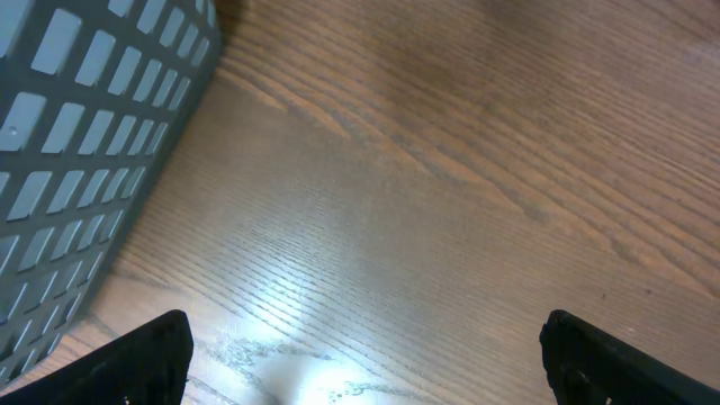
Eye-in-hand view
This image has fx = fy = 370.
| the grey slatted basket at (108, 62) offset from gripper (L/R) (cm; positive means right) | -12.4 |
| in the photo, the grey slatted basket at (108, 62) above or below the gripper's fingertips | above |
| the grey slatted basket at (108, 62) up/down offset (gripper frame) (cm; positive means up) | 5.6 |
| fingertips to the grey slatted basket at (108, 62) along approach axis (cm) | 11.8 |
